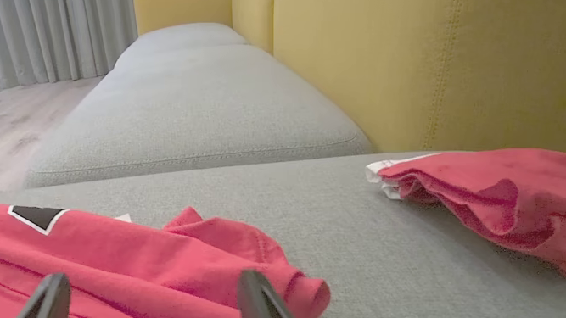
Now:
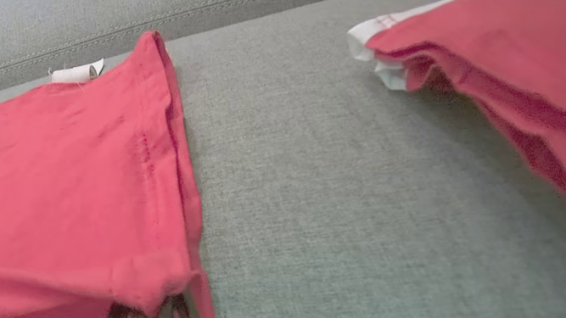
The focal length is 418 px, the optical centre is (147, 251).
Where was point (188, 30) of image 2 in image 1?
[242, 163]
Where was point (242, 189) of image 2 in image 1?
[312, 233]
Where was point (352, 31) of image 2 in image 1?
[368, 166]
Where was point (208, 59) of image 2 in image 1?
[273, 175]
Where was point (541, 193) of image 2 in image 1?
[474, 246]
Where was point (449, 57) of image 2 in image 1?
[423, 175]
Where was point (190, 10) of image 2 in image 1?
[241, 152]
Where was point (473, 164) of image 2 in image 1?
[438, 232]
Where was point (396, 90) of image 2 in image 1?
[394, 199]
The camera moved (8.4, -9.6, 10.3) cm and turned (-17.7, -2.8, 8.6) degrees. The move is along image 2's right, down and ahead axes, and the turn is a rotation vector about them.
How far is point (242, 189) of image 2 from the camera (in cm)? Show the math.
In image 1: (312, 233)
Lens distortion: small
Corrected for the turn = (312, 233) rotated by (17.7, 2.8, -8.6) degrees = (334, 66)
Parallax in y = 66 - 189 = -123 px
Pixels from centre = 66 - 251 = -185 px
Depth = (focal length * move down - pixels from centre * move ahead) / parallax = (418 * (-9.6) - (-185) * 10.3) / (-123) = (-4012.8 - (-1905.5)) / (-123) = -2107.3 / (-123) = 17.1 cm
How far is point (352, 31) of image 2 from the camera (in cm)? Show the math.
In image 1: (368, 166)
Lens distortion: small
Corrected for the turn = (368, 166) rotated by (17.7, 2.8, -8.6) degrees = (400, -29)
Parallax in y = -29 - 31 = -60 px
Pixels from centre = -29 - 251 = -280 px
Depth = (focal length * move down - pixels from centre * move ahead) / parallax = (418 * (-9.6) - (-280) * 10.3) / (-60) = (-4012.8 - (-2884)) / (-60) = -1128.8 / (-60) = 18.8 cm
